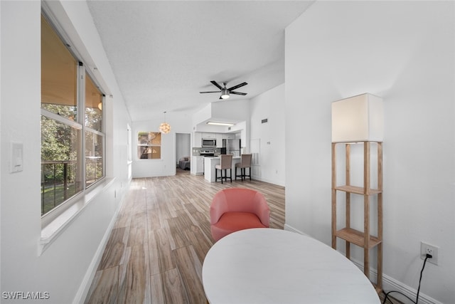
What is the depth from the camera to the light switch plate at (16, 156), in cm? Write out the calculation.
Opposite edges: (17, 142), (16, 172)
Physical size parallel to the image plane ≈ 12.6 cm
Size in the image = √((17 − 16)² + (172 − 142)²) = 30 px
Focal length ≈ 170 px
Depth = focal length × physical size ÷ size in the image = 170 × 12.6 ÷ 30 = 71.4 cm
